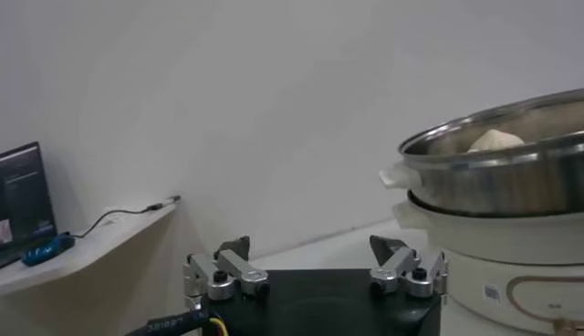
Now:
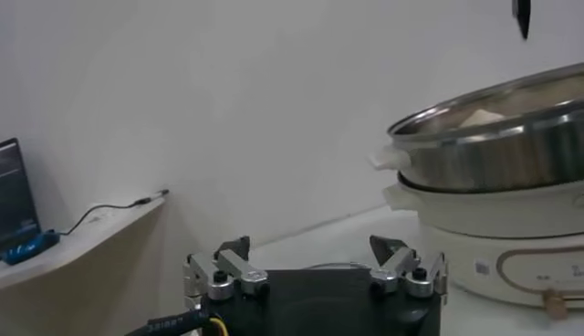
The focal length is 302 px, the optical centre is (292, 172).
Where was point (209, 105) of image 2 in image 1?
[222, 114]
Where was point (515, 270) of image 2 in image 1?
[525, 297]
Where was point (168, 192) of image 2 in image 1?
[179, 198]
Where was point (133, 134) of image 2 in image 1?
[148, 141]
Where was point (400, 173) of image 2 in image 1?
[410, 191]
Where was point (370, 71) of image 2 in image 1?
[382, 85]
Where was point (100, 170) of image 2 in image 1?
[115, 175]
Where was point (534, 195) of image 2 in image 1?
[546, 223]
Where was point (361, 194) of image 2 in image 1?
[371, 206]
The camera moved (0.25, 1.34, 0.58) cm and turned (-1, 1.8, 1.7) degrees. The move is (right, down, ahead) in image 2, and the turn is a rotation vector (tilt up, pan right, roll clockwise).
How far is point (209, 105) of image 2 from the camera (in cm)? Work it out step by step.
In image 1: (222, 114)
Lens distortion: small
With the camera's turn undone = (222, 114) rotated by (1, -1.8, -1.7) degrees = (210, 110)
Shift in y = 110 - 105 = 5 px, too small to triangulate
Estimated depth: about 72.2 cm
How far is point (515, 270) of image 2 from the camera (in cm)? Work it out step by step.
In image 1: (525, 297)
Lens distortion: small
With the camera's turn undone = (525, 297) rotated by (1, -1.8, -1.7) degrees = (512, 281)
Shift in y = 281 - 270 = 11 px
Pixels from centre = 281 - 172 = 109 px
Depth = (focal length * move down - pixels from centre * move ahead) / shift = (302 * 1.34 - 109 * 0.58) / 11 = (404.68 - 63.22) / 11 = 341.46 / 11 = 31.0 cm
